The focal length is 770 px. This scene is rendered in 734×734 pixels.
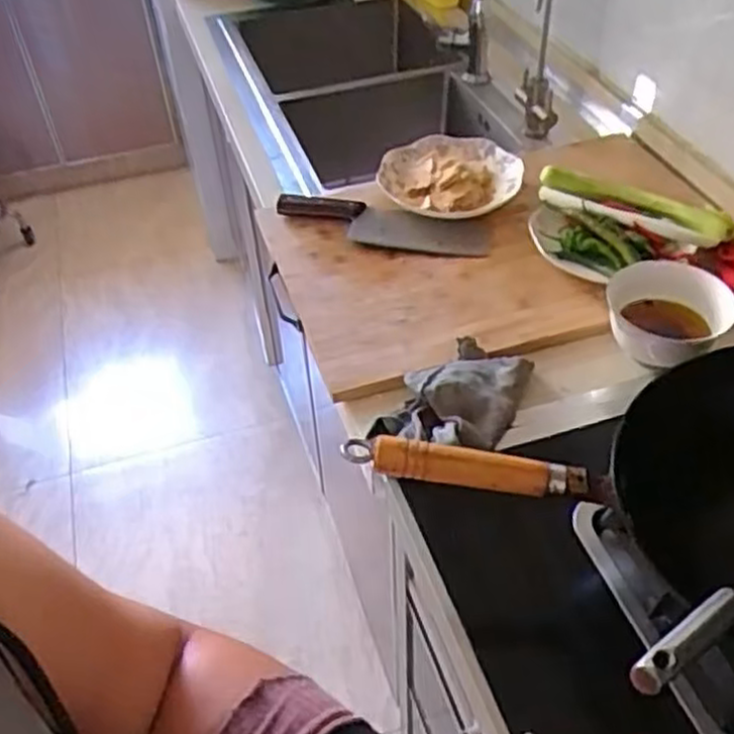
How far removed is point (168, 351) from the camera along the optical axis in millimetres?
2132

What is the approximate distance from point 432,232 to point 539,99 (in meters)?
0.321

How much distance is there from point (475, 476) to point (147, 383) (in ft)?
5.562

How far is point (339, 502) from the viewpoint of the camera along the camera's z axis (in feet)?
6.015

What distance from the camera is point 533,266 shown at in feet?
3.153

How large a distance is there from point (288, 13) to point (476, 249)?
856 mm

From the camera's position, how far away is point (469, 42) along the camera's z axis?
4.344ft

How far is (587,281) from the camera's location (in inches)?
36.82

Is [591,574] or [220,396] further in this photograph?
[220,396]

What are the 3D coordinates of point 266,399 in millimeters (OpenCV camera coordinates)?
(-239, 77, 1822)

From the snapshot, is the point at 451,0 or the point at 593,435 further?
the point at 451,0

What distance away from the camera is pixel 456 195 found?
1053mm

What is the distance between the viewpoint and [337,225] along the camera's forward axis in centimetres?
104.0

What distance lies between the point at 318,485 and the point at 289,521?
0.181m

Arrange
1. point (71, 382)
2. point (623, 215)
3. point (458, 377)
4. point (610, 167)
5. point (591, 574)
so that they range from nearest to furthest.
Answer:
point (591, 574), point (458, 377), point (623, 215), point (610, 167), point (71, 382)

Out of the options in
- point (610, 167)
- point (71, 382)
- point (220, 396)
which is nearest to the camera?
point (610, 167)

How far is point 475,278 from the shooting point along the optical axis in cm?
94.8

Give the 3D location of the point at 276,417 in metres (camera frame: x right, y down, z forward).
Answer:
(-0.213, 0.119, 1.805)

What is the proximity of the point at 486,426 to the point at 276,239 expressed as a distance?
1.373 ft

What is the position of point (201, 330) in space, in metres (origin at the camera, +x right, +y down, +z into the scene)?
(-0.461, -0.101, 2.143)

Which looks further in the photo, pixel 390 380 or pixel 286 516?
pixel 286 516

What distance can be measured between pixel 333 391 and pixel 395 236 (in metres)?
0.275

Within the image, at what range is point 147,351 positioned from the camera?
216.0 centimetres
